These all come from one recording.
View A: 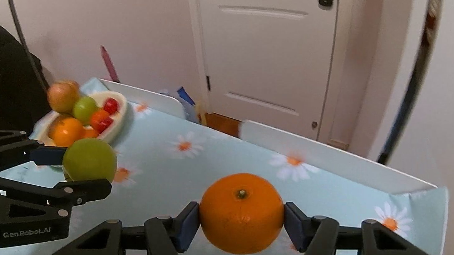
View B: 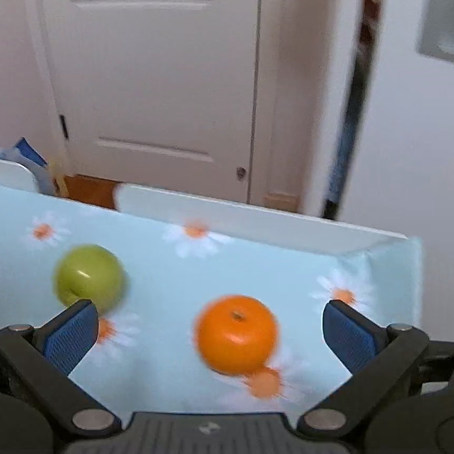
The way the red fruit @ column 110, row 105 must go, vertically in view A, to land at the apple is down.
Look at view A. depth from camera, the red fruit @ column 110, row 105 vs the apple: farther
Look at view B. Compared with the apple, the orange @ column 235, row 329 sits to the right in the photo.
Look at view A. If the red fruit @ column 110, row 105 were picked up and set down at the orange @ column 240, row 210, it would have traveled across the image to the right.
